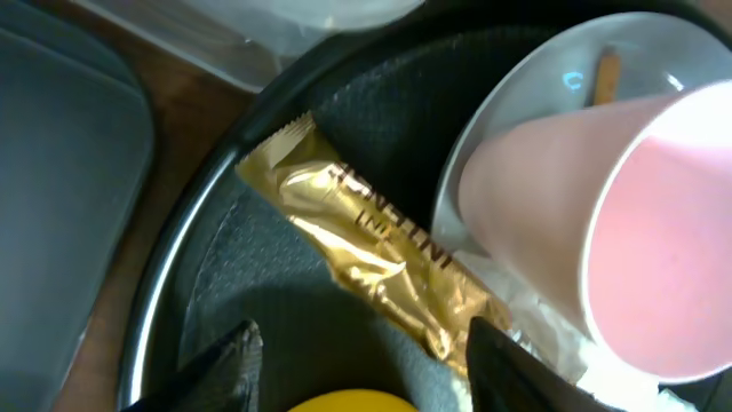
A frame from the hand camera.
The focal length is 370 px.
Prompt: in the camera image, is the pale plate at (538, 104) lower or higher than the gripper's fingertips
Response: The pale plate at (538, 104) is higher in the camera image.

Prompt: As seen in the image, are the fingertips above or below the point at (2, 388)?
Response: The fingertips appear above the point at (2, 388) in the image.

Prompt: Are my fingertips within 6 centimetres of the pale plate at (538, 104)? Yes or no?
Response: No

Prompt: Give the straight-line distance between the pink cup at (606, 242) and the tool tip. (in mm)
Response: I estimate 94 millimetres.

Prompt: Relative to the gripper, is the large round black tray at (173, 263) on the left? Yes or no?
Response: Yes

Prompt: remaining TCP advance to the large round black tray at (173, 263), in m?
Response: The large round black tray at (173, 263) is 0.036 metres ahead.

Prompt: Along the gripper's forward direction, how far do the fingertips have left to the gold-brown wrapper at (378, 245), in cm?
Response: That'd be 4.3 centimetres.

